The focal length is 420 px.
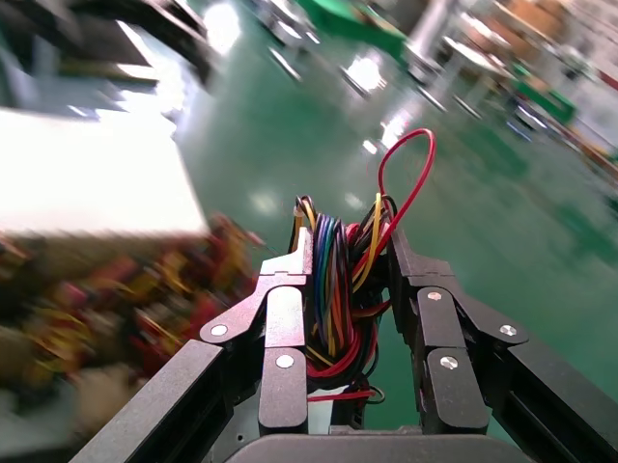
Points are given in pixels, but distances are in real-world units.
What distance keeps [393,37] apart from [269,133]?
73.52 inches

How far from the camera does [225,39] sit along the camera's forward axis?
3432 mm

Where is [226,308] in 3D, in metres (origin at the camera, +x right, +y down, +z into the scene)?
(-0.097, 0.091, 0.502)

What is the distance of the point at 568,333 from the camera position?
2.297 metres

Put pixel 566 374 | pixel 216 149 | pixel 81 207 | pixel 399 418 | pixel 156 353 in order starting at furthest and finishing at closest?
1. pixel 216 149
2. pixel 399 418
3. pixel 81 207
4. pixel 156 353
5. pixel 566 374

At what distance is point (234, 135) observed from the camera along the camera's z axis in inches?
93.38

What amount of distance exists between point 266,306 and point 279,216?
189.1 cm

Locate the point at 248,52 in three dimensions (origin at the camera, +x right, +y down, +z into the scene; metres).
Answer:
(-0.488, -1.457, 3.452)

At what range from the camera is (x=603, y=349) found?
7.612 ft

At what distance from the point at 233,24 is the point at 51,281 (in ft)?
12.690

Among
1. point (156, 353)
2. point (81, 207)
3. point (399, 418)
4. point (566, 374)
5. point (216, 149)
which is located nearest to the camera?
point (566, 374)

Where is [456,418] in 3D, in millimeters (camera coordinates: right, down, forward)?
(28, 35, 77)

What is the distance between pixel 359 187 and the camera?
2553mm

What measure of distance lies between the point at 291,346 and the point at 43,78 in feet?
5.790

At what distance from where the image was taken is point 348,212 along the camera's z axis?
228.4 centimetres

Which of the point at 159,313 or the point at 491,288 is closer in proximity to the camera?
the point at 159,313

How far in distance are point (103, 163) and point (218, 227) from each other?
24.25 inches

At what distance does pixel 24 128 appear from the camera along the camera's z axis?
970 mm

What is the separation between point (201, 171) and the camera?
6.556ft

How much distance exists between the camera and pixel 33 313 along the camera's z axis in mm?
438

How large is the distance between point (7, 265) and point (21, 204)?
47.9cm

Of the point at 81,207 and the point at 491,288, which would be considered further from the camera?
the point at 491,288

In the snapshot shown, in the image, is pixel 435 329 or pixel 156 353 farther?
pixel 156 353
